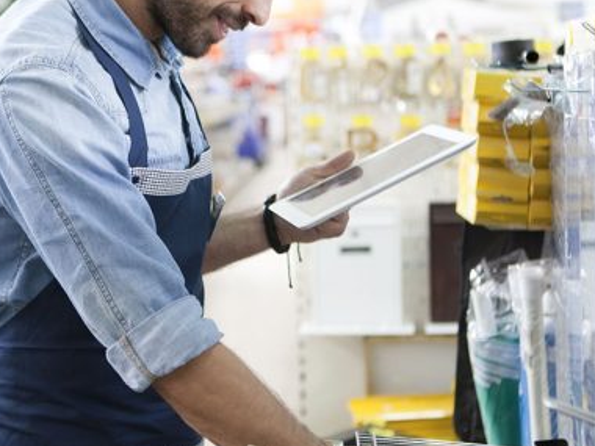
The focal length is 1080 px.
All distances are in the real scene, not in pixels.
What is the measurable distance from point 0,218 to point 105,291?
28 cm

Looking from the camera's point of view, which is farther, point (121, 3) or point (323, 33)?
point (323, 33)

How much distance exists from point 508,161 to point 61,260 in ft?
3.59

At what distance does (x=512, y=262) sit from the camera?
90.8 inches

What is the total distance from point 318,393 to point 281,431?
119 inches

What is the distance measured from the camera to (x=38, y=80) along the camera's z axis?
1379 mm

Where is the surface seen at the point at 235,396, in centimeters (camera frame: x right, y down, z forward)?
(-8, 22, 134)

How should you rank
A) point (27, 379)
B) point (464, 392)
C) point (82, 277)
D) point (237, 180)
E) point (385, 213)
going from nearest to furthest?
1. point (82, 277)
2. point (27, 379)
3. point (464, 392)
4. point (385, 213)
5. point (237, 180)

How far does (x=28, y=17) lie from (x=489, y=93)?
1.04 meters

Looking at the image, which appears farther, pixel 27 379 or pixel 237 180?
pixel 237 180

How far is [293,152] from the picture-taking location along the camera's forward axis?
4277mm

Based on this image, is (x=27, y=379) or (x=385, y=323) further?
(x=385, y=323)

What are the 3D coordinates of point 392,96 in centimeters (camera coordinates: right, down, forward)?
(37, -50, 426)

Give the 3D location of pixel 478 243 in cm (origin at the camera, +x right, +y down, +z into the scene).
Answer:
(43, 5, 258)

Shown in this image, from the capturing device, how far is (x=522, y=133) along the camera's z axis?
6.89 feet

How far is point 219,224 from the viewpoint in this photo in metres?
2.10

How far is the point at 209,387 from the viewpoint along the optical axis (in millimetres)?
1348

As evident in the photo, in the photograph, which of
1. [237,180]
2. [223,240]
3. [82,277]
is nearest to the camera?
[82,277]

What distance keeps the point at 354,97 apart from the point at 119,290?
3.05 metres

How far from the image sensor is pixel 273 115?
21.2 meters

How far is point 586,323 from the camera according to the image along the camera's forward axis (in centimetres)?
148

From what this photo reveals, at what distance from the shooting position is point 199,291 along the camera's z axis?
180 cm

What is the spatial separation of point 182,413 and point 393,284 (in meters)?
2.67
